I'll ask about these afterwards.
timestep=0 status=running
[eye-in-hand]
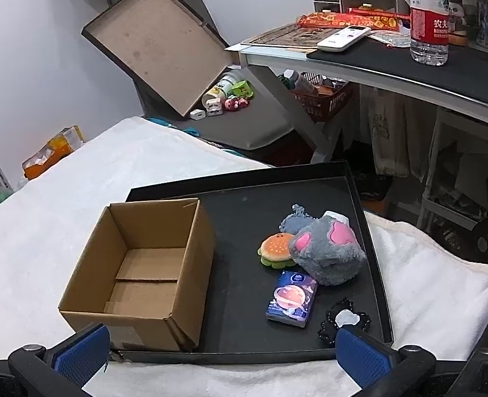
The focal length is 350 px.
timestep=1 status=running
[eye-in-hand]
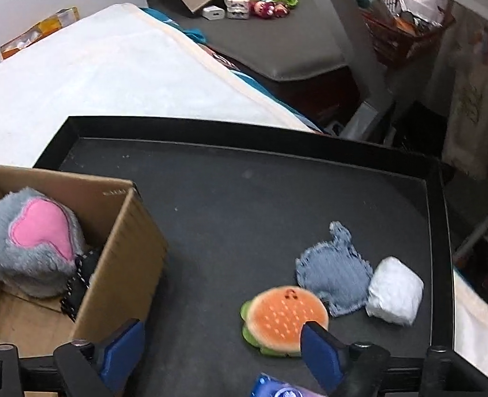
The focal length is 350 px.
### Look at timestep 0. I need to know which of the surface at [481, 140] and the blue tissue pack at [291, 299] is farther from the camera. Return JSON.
{"result": "surface at [481, 140]"}

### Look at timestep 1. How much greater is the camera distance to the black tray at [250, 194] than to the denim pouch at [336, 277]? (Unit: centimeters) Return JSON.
{"result_cm": 7}

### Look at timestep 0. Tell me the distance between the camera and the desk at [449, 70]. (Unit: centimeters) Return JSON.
{"result_cm": 43}

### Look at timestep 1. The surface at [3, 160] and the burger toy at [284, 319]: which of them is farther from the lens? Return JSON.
{"result": "surface at [3, 160]"}

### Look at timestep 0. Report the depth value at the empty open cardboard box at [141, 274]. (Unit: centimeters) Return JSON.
{"result_cm": 50}

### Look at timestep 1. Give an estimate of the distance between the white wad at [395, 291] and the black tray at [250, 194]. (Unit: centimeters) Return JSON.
{"result_cm": 16}

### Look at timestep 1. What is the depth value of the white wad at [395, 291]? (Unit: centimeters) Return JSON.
{"result_cm": 24}

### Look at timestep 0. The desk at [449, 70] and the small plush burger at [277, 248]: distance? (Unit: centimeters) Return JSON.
{"result_cm": 37}

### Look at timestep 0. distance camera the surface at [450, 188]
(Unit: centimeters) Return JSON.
{"result_cm": 77}

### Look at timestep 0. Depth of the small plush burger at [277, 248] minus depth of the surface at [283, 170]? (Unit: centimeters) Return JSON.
{"result_cm": -14}

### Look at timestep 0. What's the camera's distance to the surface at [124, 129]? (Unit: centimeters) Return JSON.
{"result_cm": 95}

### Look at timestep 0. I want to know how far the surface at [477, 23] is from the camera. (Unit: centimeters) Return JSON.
{"result_cm": 54}

